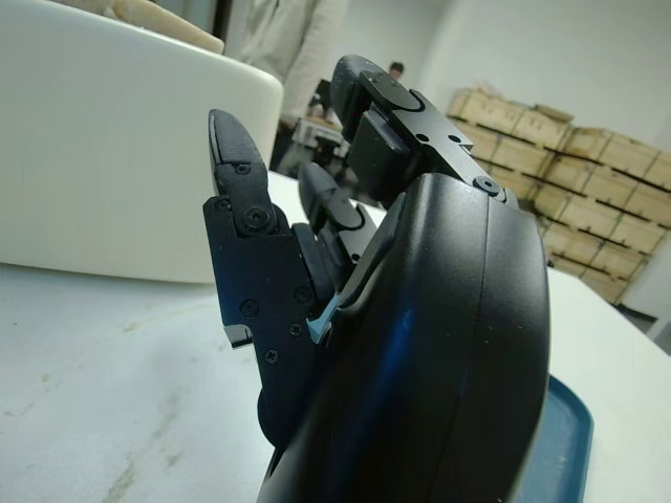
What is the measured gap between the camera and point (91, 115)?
7.76 inches

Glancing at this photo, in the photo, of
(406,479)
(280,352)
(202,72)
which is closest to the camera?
(406,479)

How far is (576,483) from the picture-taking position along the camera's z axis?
0.719 ft

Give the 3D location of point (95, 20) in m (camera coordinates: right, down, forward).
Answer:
(-0.128, -0.126, 0.171)

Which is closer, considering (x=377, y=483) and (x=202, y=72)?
(x=377, y=483)

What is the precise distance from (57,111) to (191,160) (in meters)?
0.08

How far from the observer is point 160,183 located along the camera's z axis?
0.751 feet

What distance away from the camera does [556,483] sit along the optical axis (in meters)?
0.22

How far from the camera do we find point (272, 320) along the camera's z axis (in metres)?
0.07

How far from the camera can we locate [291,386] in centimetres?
6.9

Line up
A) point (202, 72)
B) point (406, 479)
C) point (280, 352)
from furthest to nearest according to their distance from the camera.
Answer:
point (202, 72) > point (280, 352) > point (406, 479)

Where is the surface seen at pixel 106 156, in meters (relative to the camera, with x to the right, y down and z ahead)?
(-0.148, -0.061, 0.211)

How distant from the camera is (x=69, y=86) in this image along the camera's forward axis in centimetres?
18.6

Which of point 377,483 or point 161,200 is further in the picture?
point 161,200

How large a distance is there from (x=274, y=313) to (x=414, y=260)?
0.112 ft

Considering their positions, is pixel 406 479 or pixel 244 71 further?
pixel 244 71

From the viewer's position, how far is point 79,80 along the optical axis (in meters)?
0.18

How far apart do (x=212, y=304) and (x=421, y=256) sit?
0.26 m

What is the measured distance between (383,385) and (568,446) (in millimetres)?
310

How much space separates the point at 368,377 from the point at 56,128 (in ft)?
0.81

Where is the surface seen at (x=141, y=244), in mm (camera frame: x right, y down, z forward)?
(-147, -2, 250)

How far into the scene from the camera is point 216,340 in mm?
249

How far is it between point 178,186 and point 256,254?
0.615 feet
